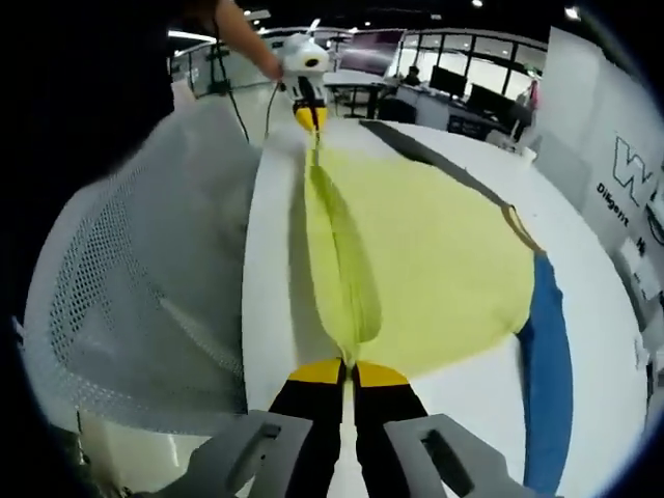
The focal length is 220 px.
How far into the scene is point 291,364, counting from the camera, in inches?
6.2 in.

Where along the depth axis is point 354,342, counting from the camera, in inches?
6.7 in.

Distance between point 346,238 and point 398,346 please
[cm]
12.8 cm.

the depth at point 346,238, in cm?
24.3 cm.

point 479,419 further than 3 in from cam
Yes.

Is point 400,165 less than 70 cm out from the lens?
Yes.

